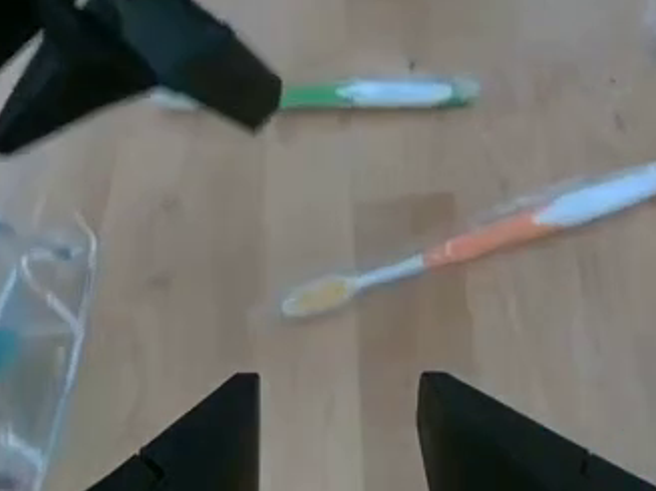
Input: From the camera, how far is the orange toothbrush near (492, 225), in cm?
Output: approx. 29.6 cm
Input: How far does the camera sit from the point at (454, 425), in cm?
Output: approx. 8.9 cm
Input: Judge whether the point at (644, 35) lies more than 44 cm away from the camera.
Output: no
